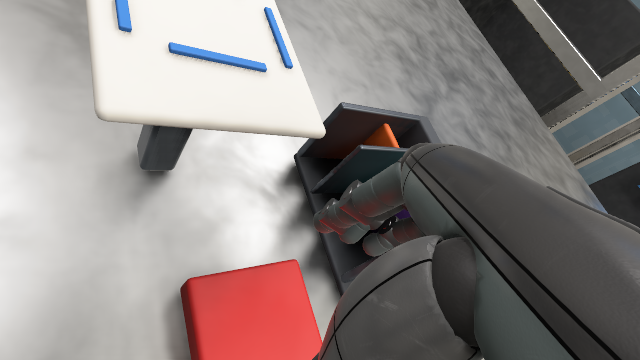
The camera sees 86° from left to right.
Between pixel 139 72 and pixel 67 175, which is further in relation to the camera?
pixel 67 175

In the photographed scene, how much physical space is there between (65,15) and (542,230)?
0.390 metres

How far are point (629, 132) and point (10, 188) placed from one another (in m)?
2.508

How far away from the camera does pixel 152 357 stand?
21.5 centimetres

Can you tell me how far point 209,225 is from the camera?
0.917 ft

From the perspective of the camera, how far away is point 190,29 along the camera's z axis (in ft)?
0.569

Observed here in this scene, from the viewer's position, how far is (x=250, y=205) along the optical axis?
310 mm

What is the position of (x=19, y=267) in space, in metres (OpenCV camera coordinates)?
(-0.175, 0.051, 0.202)

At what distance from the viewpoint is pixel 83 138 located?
26.0 cm

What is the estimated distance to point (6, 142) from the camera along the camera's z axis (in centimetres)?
23.1

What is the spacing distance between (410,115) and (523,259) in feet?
1.022

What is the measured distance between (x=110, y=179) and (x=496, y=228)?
263 mm

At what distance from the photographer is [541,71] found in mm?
2017

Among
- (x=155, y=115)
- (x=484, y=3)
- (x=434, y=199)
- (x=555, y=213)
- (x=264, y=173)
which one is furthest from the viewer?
(x=484, y=3)

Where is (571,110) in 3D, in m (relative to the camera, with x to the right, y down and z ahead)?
(0.926, -0.256, 1.275)

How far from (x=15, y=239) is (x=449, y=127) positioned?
1.996ft

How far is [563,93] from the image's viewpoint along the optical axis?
1.937 meters

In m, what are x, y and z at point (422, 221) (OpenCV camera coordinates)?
(0.033, 0.013, 0.111)

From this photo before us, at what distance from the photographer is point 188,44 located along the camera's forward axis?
0.549ft

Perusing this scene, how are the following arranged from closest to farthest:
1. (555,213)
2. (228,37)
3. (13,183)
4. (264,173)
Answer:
(555,213)
(228,37)
(13,183)
(264,173)

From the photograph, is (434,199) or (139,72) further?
(139,72)

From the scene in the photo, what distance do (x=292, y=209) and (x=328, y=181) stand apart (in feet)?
0.147

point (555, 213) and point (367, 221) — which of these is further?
point (367, 221)
